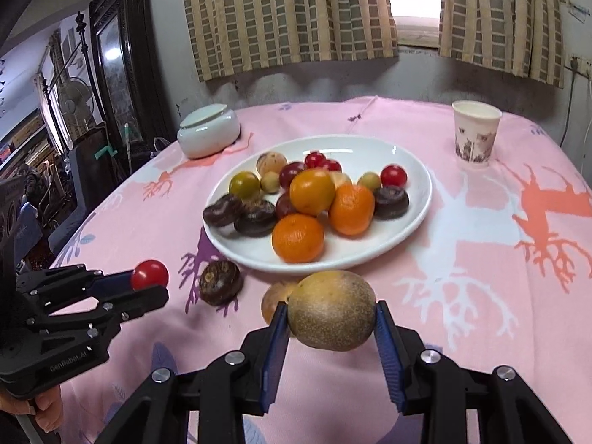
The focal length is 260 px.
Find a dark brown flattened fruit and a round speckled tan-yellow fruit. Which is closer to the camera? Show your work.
Dark brown flattened fruit: pixel (220, 282), depth ≈ 20.6 cm
Round speckled tan-yellow fruit: pixel (332, 309), depth ≈ 10.4 cm
Compare the depths: 10.4 < 20.6
Closer: round speckled tan-yellow fruit
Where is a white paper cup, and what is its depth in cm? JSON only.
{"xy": [477, 136], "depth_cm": 28.4}
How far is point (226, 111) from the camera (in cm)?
45.5
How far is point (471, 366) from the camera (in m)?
0.150
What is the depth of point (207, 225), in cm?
23.7
